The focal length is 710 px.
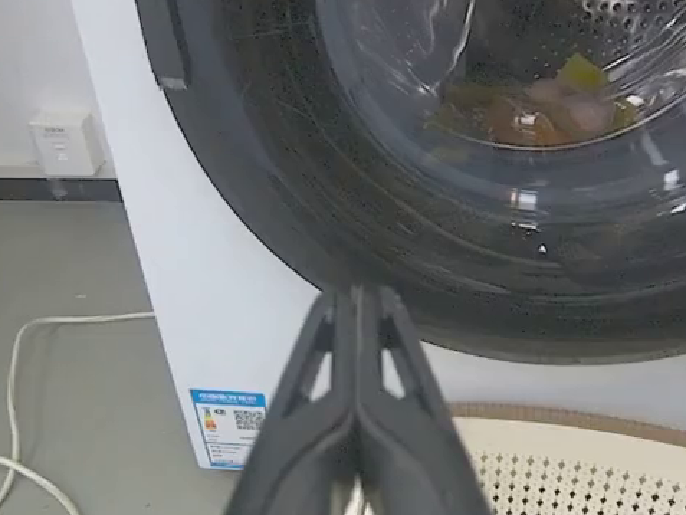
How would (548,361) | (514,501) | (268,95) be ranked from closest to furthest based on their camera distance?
(268,95) → (548,361) → (514,501)

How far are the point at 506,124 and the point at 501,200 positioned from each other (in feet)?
0.175

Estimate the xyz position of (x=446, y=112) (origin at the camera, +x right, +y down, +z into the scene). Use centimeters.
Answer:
(7.2, -9.8, 48.0)

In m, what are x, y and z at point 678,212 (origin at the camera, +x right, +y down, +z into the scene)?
(0.218, -0.029, 0.448)

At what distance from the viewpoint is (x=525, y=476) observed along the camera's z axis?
1.975 feet

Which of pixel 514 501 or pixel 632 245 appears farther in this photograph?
pixel 514 501

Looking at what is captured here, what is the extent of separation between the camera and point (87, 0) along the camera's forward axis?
0.438 meters

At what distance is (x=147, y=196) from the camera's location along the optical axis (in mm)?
518

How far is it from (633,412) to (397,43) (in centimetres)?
35.9

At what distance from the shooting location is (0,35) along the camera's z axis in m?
1.088

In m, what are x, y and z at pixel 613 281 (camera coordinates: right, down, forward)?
(0.180, 0.017, 0.461)

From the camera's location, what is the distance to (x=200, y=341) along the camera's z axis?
1.963ft

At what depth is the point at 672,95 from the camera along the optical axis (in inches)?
17.53

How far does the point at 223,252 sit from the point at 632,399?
34.9 centimetres

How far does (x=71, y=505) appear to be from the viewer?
0.720m

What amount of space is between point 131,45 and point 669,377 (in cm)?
46.6

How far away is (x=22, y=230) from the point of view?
3.861ft

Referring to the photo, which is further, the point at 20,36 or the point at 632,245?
the point at 20,36

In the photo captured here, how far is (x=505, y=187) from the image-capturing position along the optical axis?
495 millimetres

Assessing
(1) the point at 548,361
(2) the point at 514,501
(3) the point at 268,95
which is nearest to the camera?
(3) the point at 268,95

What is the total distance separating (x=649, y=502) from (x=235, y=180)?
43.1cm

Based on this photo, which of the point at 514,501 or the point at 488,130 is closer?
the point at 488,130

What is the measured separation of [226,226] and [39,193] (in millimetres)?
859
